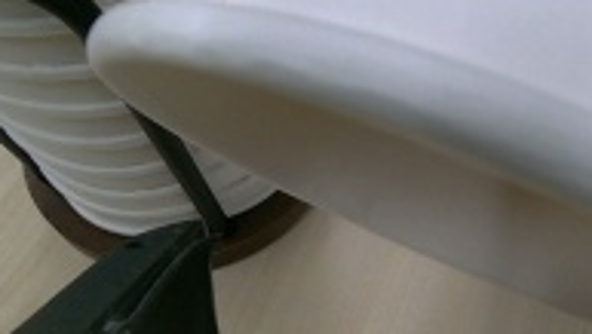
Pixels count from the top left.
### How far back from the lens is pixel (29, 133)? Answer in mm. Just the number.
180

### How far back from the lens is pixel (188, 243)? Answer in mm. Just the number.
89

### How far back from the lens is pixel (237, 274)? Answer in mm. Just the number.
229

### How far back from the lens is pixel (547, 317)? Answer in mm. Just the number.
210

### How far back from the lens is pixel (145, 185)? Answer in mm. Just the number.
197

### How far back from the lens is pixel (418, 283)? Answer in mm. Just the number.
221

### how far apart pixel (228, 243) and pixel (188, 243)
Answer in mm. Just the number.
136

